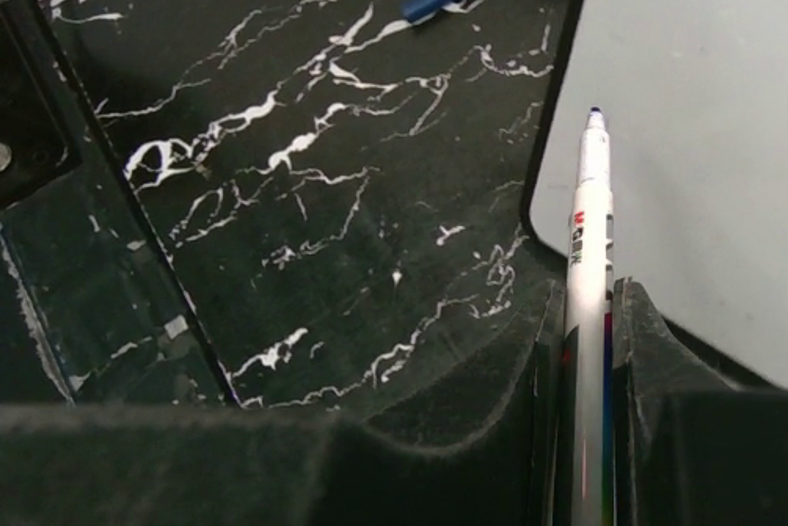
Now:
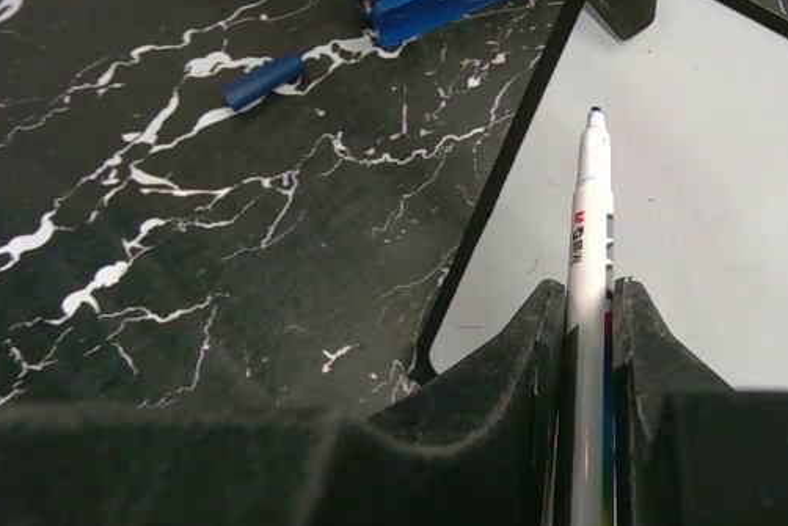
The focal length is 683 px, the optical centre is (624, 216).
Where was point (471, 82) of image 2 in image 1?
hidden
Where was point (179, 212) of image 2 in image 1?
[356, 100]
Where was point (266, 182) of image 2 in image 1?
[423, 82]
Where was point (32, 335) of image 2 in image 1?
[247, 179]
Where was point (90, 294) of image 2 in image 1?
[287, 155]
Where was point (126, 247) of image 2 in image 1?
[316, 123]
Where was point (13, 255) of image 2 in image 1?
[246, 120]
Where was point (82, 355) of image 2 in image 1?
[274, 199]
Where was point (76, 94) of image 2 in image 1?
[305, 5]
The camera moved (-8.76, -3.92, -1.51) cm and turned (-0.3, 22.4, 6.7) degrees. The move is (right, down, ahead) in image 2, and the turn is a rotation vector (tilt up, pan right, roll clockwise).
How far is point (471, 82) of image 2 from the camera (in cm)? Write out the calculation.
In image 1: hidden, so can't triangulate
Depth ≈ 38.0 cm
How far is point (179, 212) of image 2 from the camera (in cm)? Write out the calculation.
In image 1: (356, 100)
Lens distortion: small
With the camera's turn undone = (356, 100) rotated by (0.3, -22.4, -6.7) degrees = (-49, 122)
Disparity in x = -49 − 179 = -228 px
Pixels from centre = -49 − 624 = -673 px
Depth = (focal length × move right − pixels from centre × move ahead) / disparity = (683 × (-8.76) − (-673) × (-1.51)) / (-228) = (-5983.08 − 1016.23) / (-228) = -6999.31 / (-228) = 30.7 cm
